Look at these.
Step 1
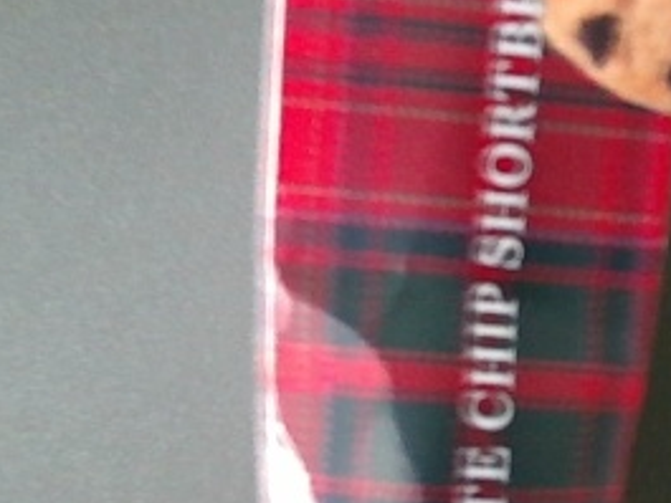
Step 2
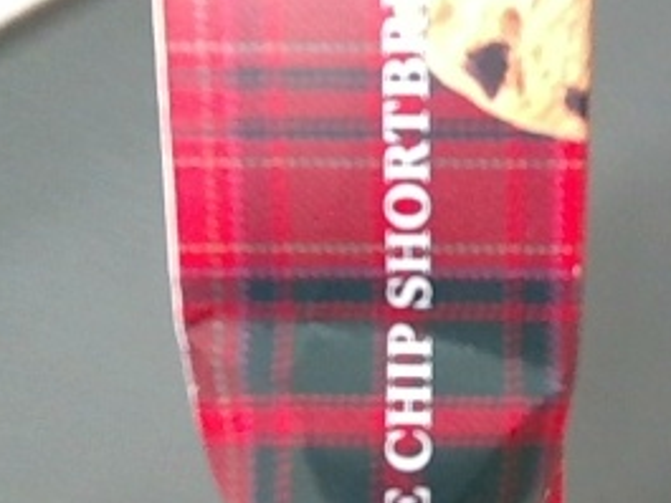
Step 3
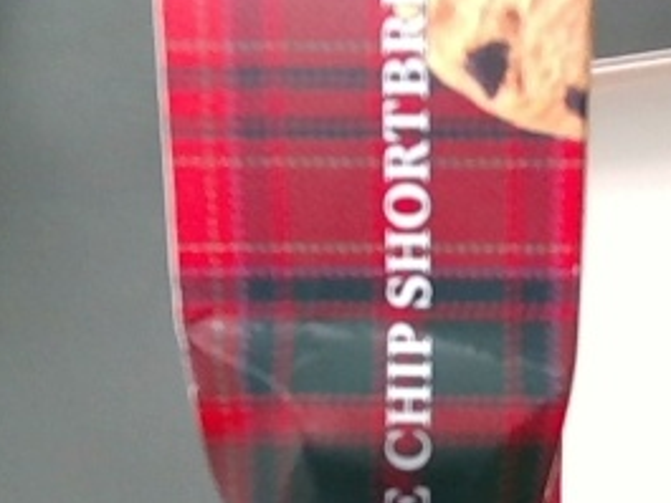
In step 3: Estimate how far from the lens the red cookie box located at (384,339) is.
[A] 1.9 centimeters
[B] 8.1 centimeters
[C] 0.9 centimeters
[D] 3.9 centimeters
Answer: B
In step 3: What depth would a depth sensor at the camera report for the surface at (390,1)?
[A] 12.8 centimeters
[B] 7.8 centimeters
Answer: B
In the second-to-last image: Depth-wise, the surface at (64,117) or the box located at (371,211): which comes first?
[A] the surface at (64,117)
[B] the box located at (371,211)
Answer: B
